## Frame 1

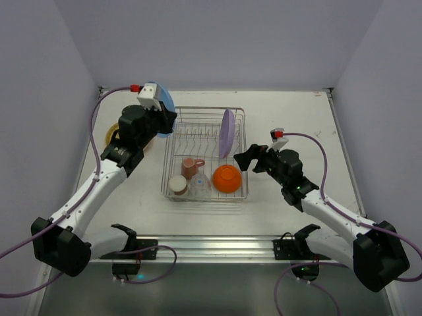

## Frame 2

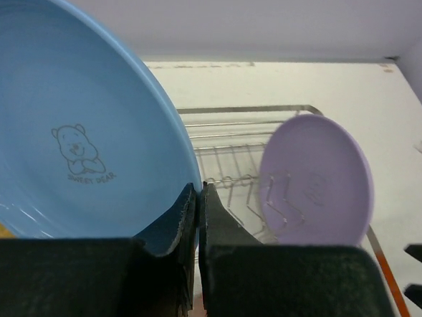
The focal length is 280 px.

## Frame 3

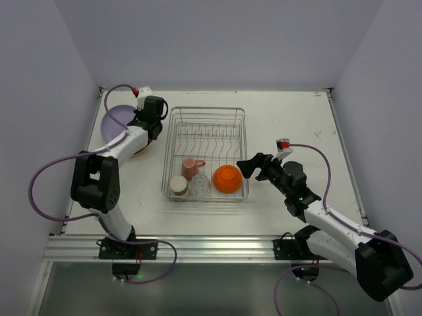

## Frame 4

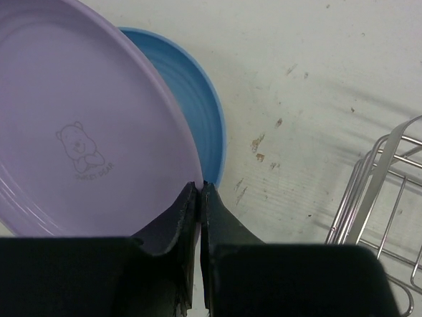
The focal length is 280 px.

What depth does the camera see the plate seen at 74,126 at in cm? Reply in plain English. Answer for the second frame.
Around 17.2 centimetres.
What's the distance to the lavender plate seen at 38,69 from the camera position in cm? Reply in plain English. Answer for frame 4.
Approximately 17.5 centimetres.
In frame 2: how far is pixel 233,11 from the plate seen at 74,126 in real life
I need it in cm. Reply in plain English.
I get 46.1 centimetres.
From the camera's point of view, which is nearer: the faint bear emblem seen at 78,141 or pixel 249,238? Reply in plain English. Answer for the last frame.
Pixel 249,238 is closest.
